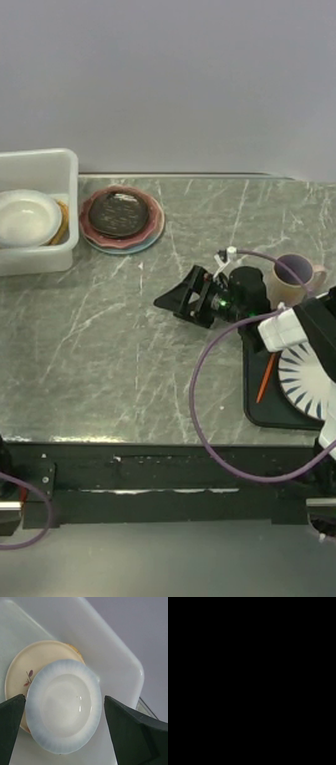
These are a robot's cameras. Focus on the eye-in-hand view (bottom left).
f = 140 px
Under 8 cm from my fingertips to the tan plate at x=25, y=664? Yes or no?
No
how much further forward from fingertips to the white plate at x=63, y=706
Along where the gripper points, the separation between its tips and the white plate at x=63, y=706 is 0.065 m.
